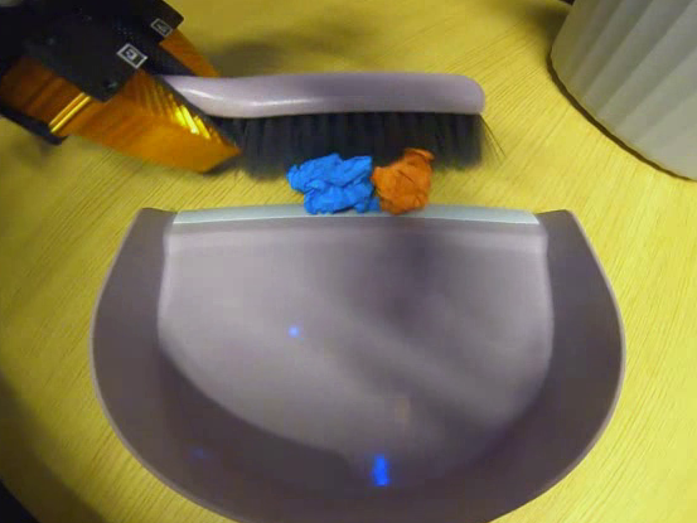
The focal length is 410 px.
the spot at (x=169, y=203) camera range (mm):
233
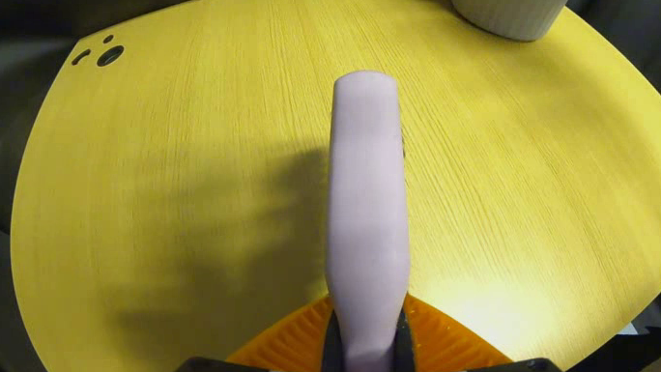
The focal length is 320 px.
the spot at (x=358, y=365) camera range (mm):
102
